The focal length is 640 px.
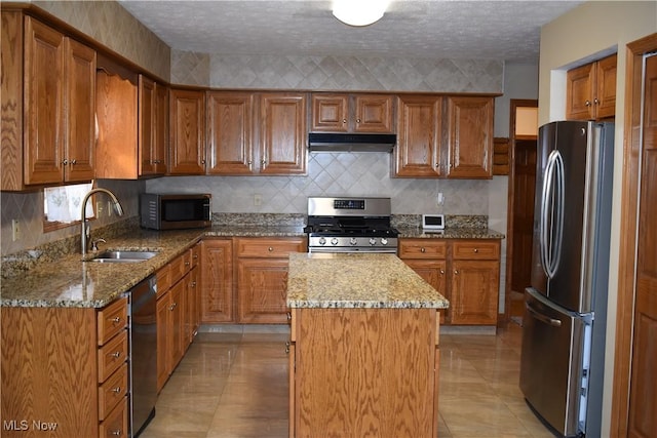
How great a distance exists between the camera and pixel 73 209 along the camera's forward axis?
4.10m

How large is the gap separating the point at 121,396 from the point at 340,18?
229 centimetres

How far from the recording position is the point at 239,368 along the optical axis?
4684 mm

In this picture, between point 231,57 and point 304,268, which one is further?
point 231,57

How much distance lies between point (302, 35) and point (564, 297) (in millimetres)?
2700

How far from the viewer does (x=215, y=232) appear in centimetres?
552

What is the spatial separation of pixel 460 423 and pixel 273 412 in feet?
3.68

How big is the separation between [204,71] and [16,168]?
2.96m

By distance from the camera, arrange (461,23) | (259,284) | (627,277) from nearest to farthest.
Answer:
(627,277), (461,23), (259,284)

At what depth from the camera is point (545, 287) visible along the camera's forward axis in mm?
3732

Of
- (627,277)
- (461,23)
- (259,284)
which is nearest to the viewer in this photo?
(627,277)

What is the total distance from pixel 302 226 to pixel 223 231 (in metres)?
0.83

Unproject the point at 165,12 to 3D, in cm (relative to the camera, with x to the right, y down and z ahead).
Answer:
(-107, -136, 418)

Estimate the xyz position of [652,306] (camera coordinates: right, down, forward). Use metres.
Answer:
(1.55, 0.42, 3.04)

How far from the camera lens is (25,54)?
9.16ft

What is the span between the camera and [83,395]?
2.77 metres

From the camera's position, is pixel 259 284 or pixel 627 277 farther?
pixel 259 284

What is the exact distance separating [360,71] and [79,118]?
290cm

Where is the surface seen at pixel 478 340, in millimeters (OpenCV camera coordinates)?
(1325, 1067, 5605)

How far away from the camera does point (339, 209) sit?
603cm

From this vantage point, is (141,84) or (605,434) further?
(141,84)

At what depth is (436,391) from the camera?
2898 millimetres

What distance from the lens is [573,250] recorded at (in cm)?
343
